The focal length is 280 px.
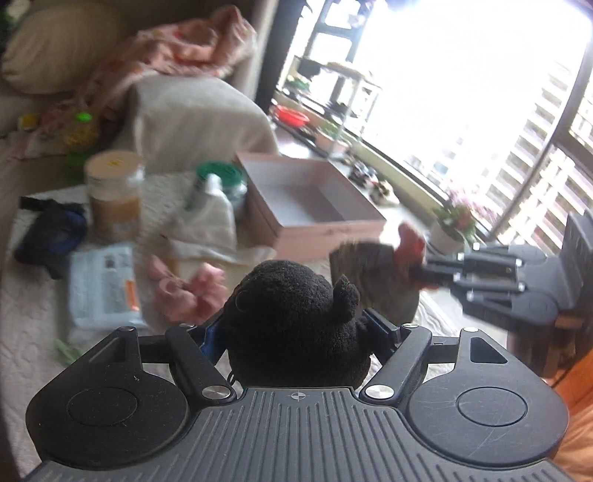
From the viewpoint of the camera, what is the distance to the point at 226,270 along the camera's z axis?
31.2cm

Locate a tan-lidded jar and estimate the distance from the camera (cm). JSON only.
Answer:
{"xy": [115, 193], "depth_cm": 25.1}

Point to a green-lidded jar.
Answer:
(222,178)

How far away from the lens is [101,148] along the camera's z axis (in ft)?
1.50

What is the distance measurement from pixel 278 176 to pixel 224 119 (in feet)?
0.47

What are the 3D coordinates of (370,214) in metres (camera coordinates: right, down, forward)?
(0.120, -0.050, 0.447)

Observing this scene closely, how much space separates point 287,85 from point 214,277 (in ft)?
9.16

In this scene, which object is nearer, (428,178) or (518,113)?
(518,113)

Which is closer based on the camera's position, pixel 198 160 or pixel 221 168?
pixel 221 168

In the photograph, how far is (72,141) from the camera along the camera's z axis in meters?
0.38

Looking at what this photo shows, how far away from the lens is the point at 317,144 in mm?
2330

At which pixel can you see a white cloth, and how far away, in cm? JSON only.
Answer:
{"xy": [211, 219], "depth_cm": 31.2}

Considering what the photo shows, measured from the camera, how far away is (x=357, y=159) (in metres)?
2.34

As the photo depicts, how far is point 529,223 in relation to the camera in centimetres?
150.4

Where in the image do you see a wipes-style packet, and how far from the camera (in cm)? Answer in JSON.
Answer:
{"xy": [104, 286], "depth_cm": 23.8}

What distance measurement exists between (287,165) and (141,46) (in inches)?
18.46

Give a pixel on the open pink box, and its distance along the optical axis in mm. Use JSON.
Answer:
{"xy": [308, 200], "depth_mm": 517}

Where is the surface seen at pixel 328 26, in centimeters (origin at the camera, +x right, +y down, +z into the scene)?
(34.2, -237.6, 231.5)

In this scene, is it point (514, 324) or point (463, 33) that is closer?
point (514, 324)

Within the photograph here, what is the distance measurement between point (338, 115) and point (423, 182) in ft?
2.88

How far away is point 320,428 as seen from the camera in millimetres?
49

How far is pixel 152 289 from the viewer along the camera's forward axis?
278mm

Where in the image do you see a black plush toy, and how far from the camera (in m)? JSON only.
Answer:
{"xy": [293, 323], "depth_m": 0.101}
